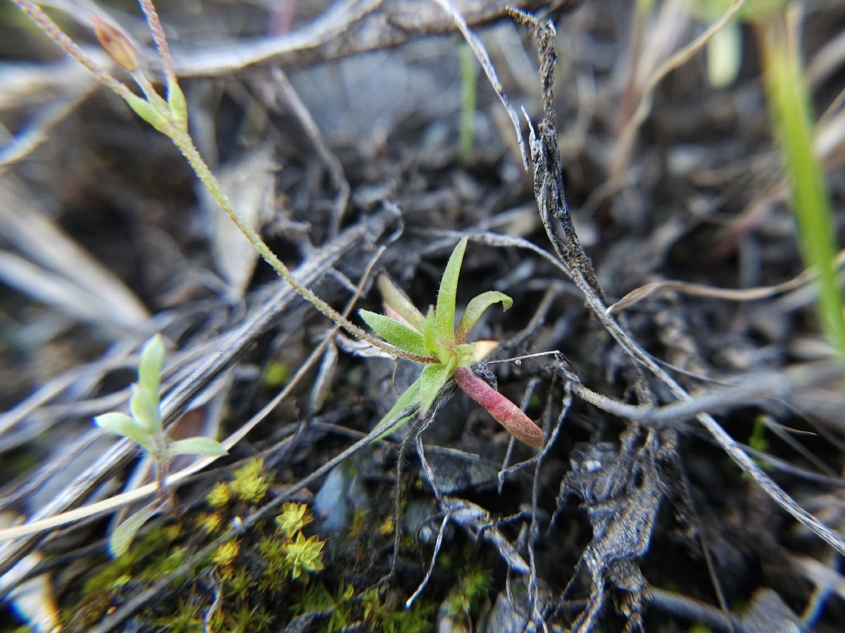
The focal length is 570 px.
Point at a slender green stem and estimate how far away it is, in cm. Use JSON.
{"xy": [269, 253], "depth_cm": 3.5}
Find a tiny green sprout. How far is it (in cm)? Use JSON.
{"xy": [149, 437], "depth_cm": 3.5}
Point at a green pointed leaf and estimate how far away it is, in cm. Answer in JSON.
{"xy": [448, 296], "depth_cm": 3.6}
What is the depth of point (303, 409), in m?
0.043
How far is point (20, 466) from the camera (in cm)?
4.6
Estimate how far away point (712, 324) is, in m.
0.051
